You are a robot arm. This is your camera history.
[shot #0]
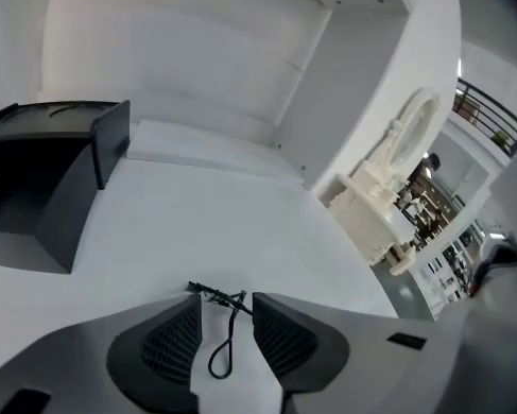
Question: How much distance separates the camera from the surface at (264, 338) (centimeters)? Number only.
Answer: 8.1

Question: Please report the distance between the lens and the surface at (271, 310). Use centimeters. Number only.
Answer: 7.8

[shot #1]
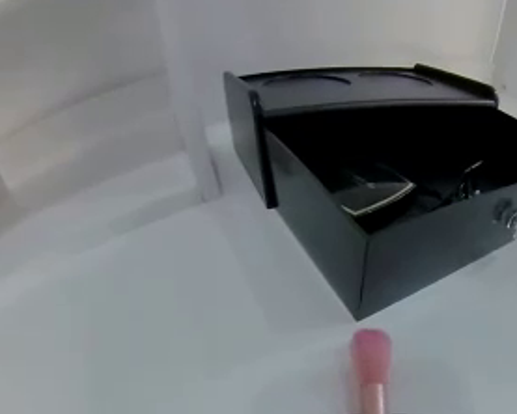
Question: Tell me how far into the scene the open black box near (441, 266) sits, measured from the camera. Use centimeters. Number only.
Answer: 11.9

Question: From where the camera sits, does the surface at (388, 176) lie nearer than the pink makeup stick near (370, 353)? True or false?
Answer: false

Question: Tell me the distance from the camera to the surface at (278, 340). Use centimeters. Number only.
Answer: 12.3

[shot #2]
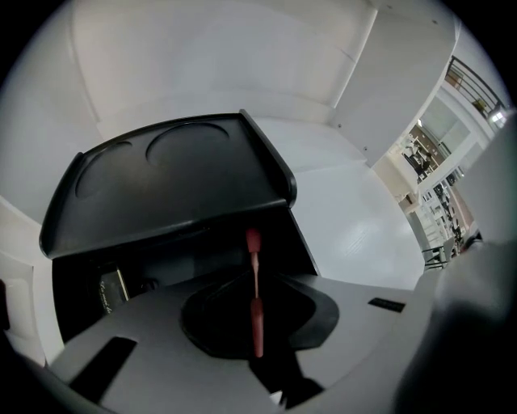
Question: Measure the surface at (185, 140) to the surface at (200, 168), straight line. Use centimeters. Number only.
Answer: 4.5

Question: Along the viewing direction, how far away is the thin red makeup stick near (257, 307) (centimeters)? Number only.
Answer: 9.6

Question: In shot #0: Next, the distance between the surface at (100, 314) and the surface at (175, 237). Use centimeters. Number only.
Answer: 9.5

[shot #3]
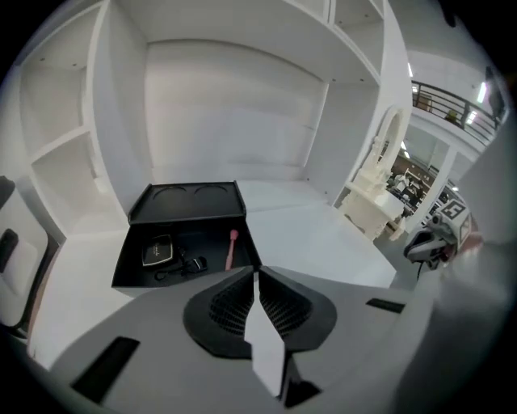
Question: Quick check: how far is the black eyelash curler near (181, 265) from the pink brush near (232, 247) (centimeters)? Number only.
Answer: 10.8

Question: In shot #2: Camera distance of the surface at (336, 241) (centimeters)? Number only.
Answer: 14.9

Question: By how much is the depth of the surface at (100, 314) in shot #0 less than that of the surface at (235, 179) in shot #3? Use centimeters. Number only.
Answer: 43.2

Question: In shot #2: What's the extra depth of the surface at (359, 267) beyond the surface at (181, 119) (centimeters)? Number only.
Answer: 2.2

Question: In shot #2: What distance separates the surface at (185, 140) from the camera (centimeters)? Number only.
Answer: 9.9

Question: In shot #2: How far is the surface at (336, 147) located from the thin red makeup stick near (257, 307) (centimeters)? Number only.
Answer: 38.0

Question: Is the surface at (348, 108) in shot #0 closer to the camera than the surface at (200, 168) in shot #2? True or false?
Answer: false

